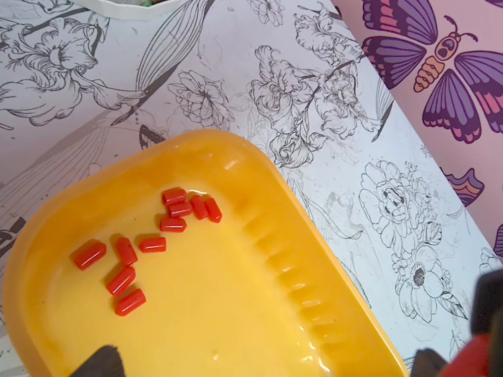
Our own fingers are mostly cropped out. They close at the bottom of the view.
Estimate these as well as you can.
The remaining forward travel before the fingers are even with the yellow tray at (x=266, y=372) is 3.8 inches.
The sideways and vertical offset from the gripper's axis to the yellow tray at (x=266, y=372) is 0.1 inches to the left and 5.6 inches down.
